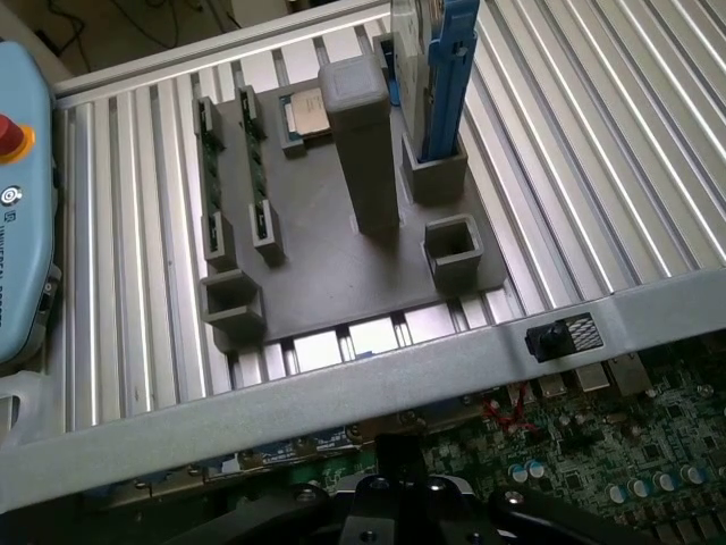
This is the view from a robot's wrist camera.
Q: Along the optical axis, what's the offset from the spot at pixel <531, 394> to the spot at pixel <546, 276>?
A: 61 millimeters.
Q: i need the depth for the spot at pixel <344, 119>
A: 206 millimeters.
Q: What distance separates the spot at pixel <608, 201> from the camera?
A: 325 millimeters.
Q: What is the distance between the spot at pixel <531, 394> and the spot at pixel <683, 73>, measured point to point?
A: 308 millimeters.
Q: Compare the depth of the spot at pixel <613, 368> and the spot at pixel <683, 73>; which is closer to the camera?
A: The spot at pixel <613, 368>.
Q: What's the distance from my viewpoint to the spot at pixel <711, 156>?
A: 329 millimeters.
Q: What's the length of the vector from the spot at pixel <608, 201> to the spot at pixel <546, 276>?
A: 78 millimeters.
